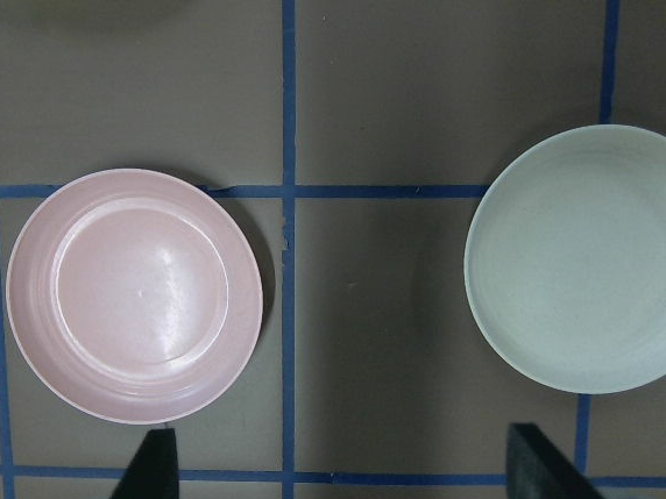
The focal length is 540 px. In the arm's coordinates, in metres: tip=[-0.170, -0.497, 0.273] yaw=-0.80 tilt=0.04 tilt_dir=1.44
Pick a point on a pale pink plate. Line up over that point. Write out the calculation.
Pale pink plate: pixel (134, 291)
Going straight down, the gripper lands at: (323, 286)
Error right in the picture: about -0.156 m
Error up in the picture: about -0.001 m
Picture right, in the arm's axes = (cos(yaw), sin(yaw)) = (cos(-0.80), sin(-0.80)) = (0.697, -0.717)
Picture up, in the arm's axes = (-sin(yaw), cos(yaw)) = (0.717, 0.697)
Move = error right * picture right + error up * picture up = -0.156 * (0.697, -0.717) + (-0.001) * (0.717, 0.697) = (-0.109, 0.111) m
Goal = tip + move = (-0.170, -0.497) + (-0.109, 0.111) = (-0.279, -0.386) m
Distance to move = sqrt((-0.109)^2 + 0.111^2) = 0.156 m
Lined up already (within 0.02 m)? 0.156 >= 0.02, so no
